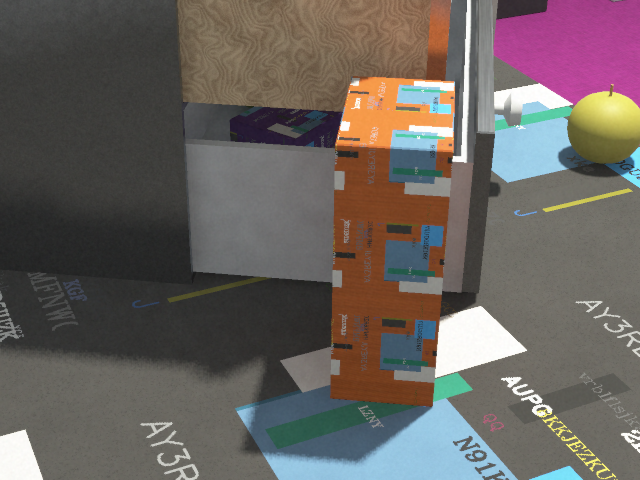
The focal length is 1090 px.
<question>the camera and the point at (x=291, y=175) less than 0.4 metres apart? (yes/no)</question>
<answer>no</answer>
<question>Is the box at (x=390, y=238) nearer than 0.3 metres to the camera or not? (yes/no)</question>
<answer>no</answer>
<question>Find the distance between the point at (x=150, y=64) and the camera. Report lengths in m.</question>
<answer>0.697 metres</answer>
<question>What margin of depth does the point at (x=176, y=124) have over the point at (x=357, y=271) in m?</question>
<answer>0.094 metres</answer>
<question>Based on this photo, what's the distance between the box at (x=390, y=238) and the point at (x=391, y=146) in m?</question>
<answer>0.056 metres</answer>
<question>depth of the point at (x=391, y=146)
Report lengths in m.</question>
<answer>0.580 metres</answer>
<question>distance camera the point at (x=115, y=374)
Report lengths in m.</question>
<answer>0.690 metres</answer>
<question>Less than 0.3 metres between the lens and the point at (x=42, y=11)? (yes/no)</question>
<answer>no</answer>
